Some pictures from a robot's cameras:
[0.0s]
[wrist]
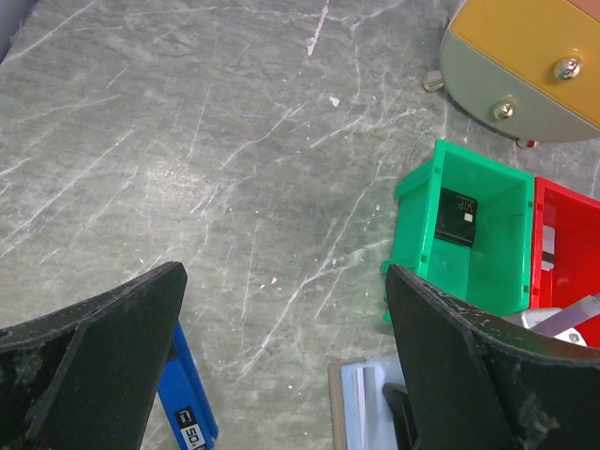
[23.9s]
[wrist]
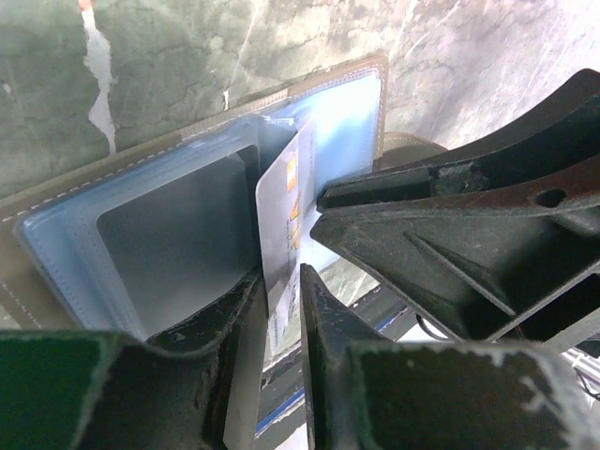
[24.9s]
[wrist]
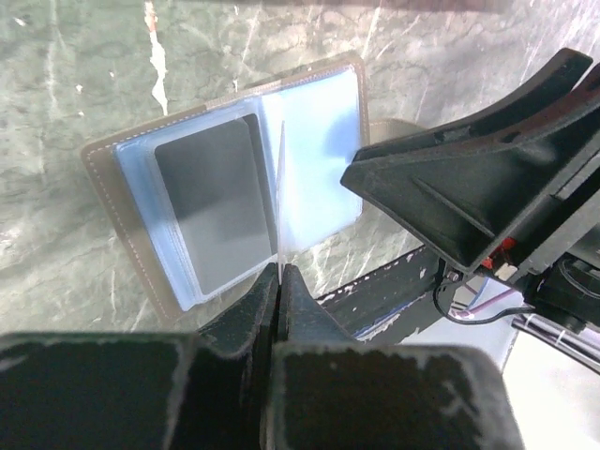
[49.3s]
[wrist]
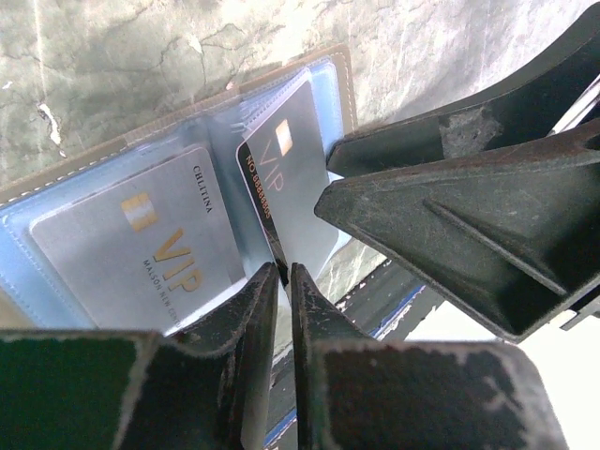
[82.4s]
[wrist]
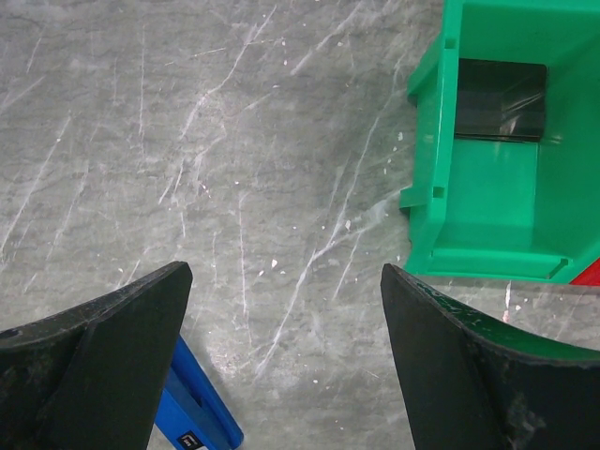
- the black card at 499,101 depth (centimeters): 28.5
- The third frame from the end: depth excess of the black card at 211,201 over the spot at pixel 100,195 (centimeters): 3.3
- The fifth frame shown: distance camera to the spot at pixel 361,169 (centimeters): 29.7
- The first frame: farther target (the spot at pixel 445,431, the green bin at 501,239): green bin at 501,239
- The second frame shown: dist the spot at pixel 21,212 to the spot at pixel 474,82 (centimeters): 25.7
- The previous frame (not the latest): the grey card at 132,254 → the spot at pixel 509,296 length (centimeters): 12.6
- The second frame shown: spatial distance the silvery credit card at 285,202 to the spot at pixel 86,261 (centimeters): 6.6
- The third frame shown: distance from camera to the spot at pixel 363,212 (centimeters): 28.0
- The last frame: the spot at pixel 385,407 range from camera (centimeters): 29.8
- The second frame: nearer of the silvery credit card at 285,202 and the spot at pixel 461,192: silvery credit card at 285,202
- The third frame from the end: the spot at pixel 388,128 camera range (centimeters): 26.3
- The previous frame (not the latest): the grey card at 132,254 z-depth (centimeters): 11.7
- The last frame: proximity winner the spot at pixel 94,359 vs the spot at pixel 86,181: spot at pixel 94,359
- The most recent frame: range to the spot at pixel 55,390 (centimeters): 7.2
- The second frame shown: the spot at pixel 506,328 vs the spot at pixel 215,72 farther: spot at pixel 506,328
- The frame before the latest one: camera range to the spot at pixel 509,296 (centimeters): 12.4
